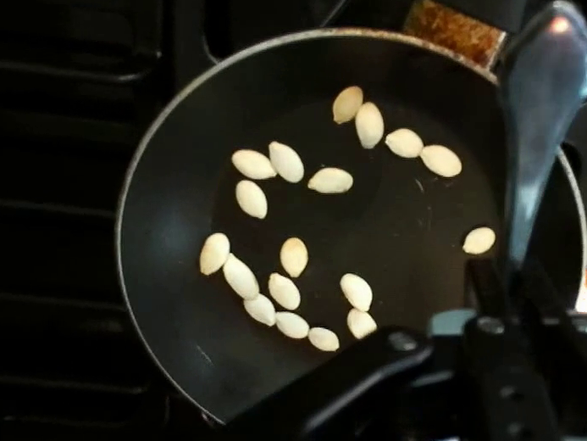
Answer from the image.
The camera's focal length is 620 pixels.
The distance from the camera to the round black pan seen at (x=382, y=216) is 29.3 centimeters.
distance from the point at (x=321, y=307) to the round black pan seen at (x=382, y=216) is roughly 5.7 centimeters
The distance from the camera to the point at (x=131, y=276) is 28.3 centimeters.
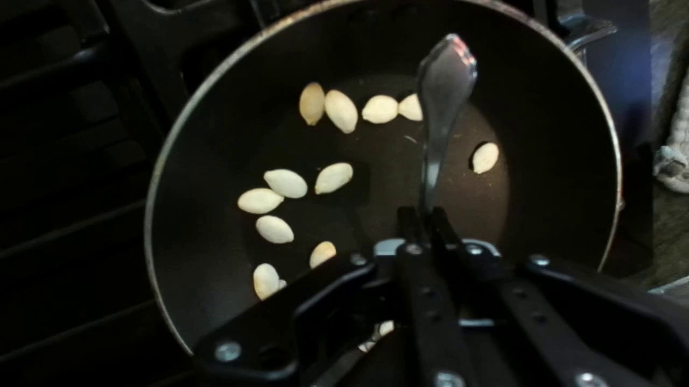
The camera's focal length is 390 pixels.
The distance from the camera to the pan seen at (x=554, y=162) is 18.7 centimeters.
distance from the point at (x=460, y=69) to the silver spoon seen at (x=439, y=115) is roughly 1.7 centimeters
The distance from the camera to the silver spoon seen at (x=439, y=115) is 14.0 centimeters.
